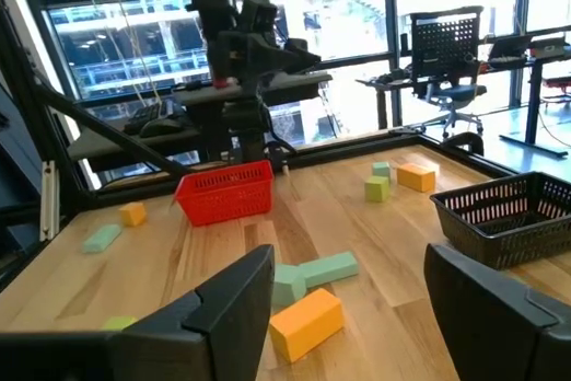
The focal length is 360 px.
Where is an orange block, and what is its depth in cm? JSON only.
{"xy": [310, 321], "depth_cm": 29.8}
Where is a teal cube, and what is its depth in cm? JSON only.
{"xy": [288, 284], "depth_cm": 35.3}
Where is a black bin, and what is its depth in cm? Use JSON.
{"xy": [540, 207], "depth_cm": 45.1}
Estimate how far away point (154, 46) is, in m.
3.172
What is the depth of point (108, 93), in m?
3.270
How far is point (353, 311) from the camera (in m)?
0.346
